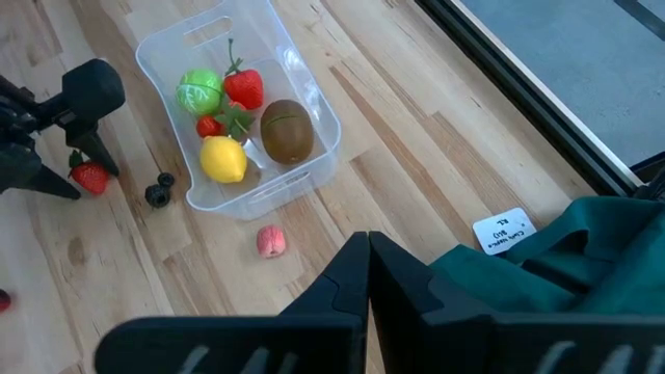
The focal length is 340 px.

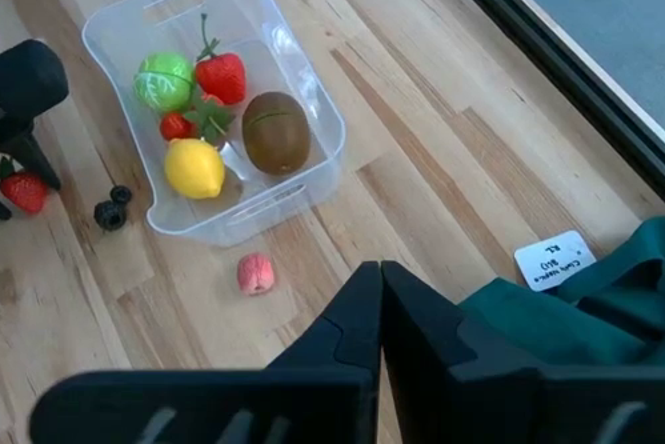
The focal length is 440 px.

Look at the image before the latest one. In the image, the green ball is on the left.
